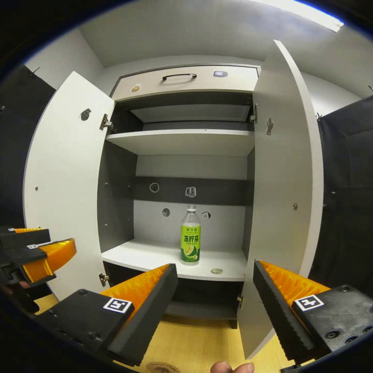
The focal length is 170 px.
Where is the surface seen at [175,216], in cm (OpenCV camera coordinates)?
(-5.1, 14.7, 71.5)

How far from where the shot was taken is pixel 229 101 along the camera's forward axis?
471 millimetres

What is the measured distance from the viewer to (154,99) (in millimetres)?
476

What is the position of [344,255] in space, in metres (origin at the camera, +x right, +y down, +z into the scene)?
(0.861, 0.446, 0.529)

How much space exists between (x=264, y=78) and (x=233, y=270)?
591mm

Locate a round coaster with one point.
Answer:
(162,367)

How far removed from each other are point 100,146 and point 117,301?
48.1 centimetres

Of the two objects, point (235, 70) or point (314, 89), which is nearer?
point (235, 70)

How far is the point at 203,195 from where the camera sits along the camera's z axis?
27.54 inches

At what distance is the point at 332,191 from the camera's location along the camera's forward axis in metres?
0.733

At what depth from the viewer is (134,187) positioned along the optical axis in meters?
0.740

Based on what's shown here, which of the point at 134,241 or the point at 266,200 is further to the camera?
the point at 134,241

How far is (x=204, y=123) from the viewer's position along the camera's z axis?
2.282 ft

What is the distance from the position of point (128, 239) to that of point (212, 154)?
55.4 cm

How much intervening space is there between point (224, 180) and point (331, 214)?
0.741 metres

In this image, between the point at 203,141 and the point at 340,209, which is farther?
the point at 340,209

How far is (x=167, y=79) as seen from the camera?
17.16 inches

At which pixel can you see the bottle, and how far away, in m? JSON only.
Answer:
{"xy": [189, 238], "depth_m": 0.474}

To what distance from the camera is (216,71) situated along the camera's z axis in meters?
0.416
